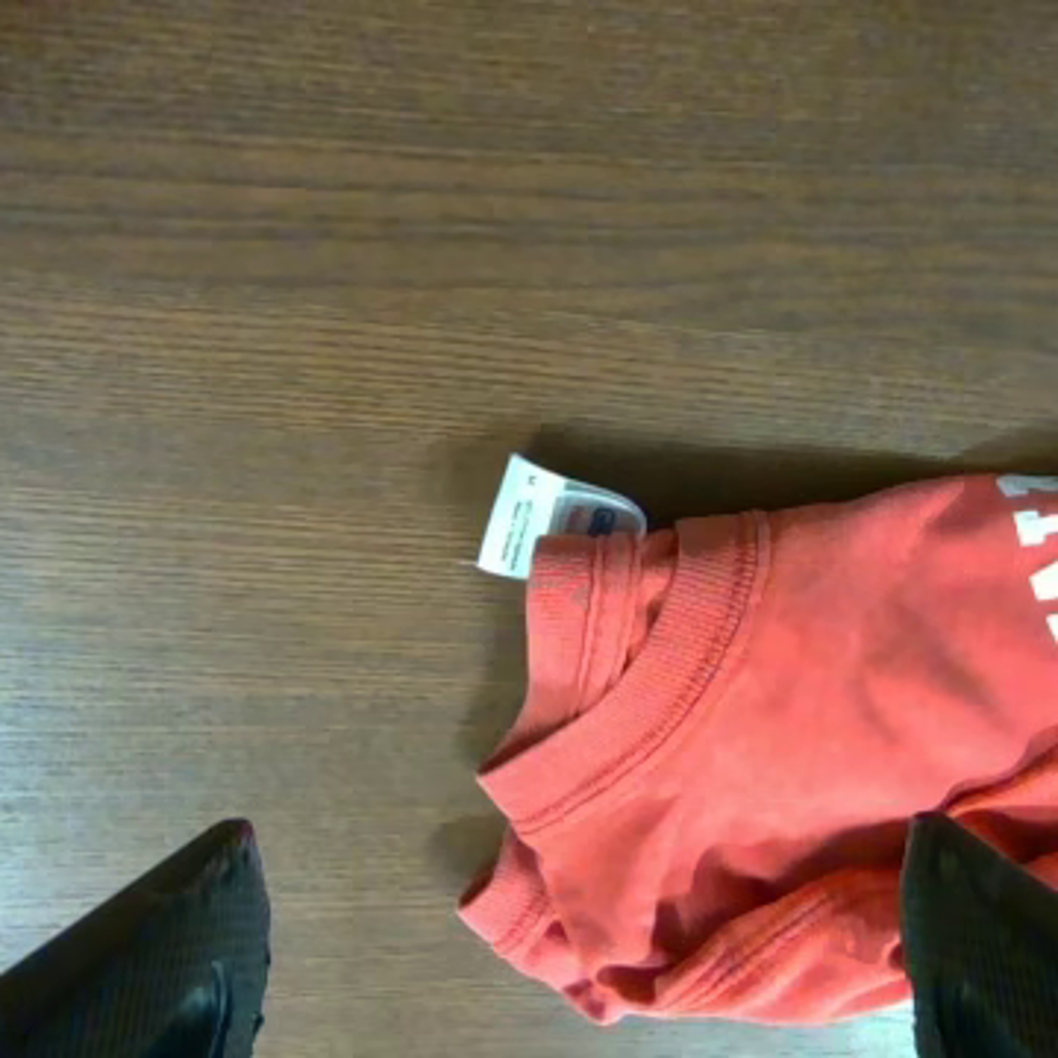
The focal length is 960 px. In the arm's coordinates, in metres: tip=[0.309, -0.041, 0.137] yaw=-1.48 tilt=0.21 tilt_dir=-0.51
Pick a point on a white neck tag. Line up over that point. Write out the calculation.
White neck tag: at (551, 504)
Where the gripper would land: (516, 509)
Error right in the image ≈ 0.008 m
Error up in the image ≈ 0.001 m
Image right, in the arm's axes = (cos(yaw), sin(yaw)) = (cos(-1.48), sin(-1.48)) = (0.091, -0.996)
Image up, in the arm's axes = (-sin(yaw), cos(yaw)) = (0.996, 0.091)
Move = error right · image right + error up · image up = 0.008 · (0.091, -0.996) + 0.001 · (0.996, 0.091) = (0.002, -0.008) m
Target = tip + move = (0.309, -0.041) + (0.002, -0.008) = (0.311, -0.049) m
Distance to move = √(0.002² + (-0.008)²) = 0.008 m
Lined up to begin with (within 0.02 m)? 0.008 < 0.02, so yes
